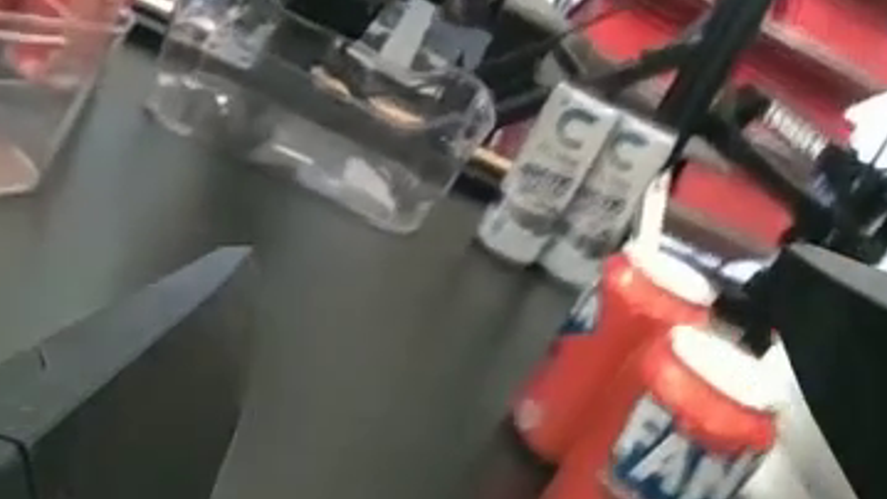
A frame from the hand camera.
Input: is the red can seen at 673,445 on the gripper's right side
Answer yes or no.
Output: Yes.
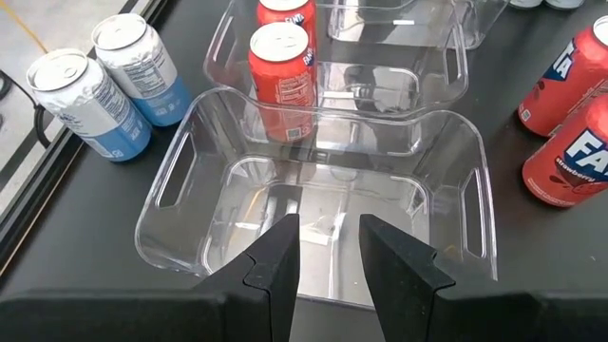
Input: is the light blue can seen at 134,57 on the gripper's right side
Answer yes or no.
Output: No.
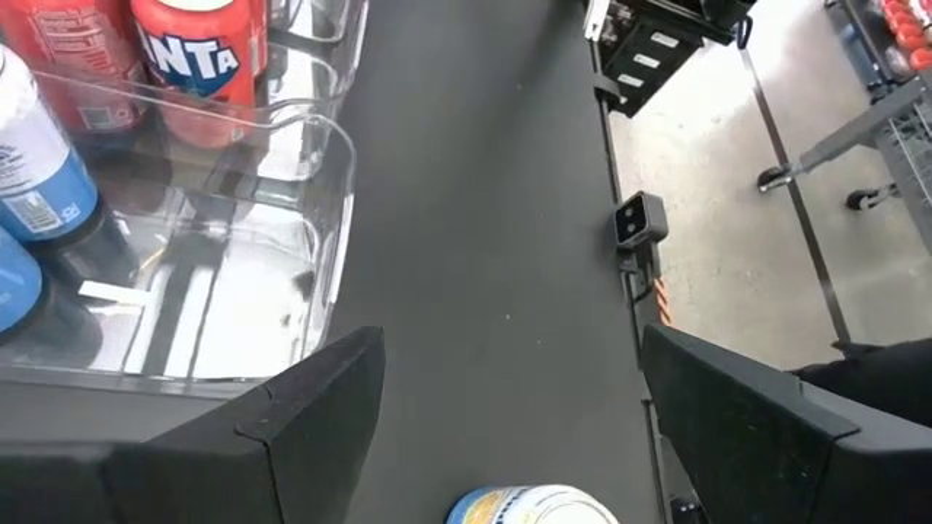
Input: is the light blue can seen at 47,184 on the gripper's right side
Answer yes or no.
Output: No.
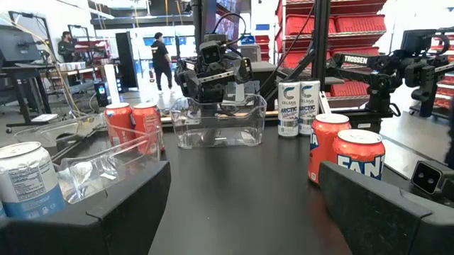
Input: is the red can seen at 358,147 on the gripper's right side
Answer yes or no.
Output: Yes.
